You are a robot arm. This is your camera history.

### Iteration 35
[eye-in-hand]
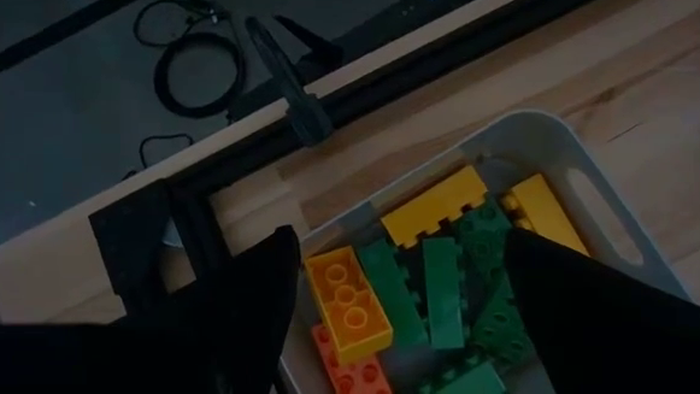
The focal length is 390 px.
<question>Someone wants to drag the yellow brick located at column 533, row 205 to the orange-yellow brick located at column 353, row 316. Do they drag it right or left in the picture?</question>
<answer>left</answer>
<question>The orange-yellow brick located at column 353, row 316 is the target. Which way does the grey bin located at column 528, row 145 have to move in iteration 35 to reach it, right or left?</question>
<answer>left</answer>
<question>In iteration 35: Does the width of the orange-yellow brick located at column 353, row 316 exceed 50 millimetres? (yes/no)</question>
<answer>no</answer>

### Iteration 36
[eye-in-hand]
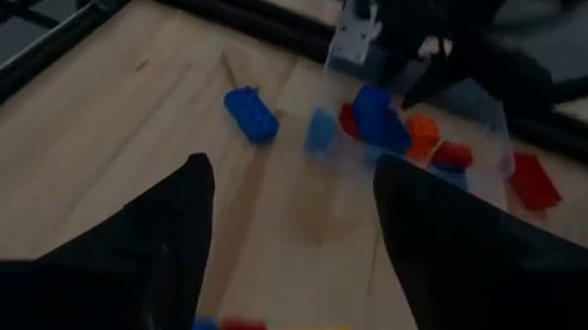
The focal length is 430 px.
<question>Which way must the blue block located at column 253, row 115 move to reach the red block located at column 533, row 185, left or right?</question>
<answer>right</answer>
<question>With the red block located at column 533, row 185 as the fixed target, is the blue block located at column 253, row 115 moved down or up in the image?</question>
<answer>down</answer>
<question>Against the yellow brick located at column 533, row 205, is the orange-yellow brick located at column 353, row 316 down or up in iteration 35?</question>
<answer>down</answer>
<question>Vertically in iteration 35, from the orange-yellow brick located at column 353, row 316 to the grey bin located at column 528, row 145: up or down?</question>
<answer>up</answer>
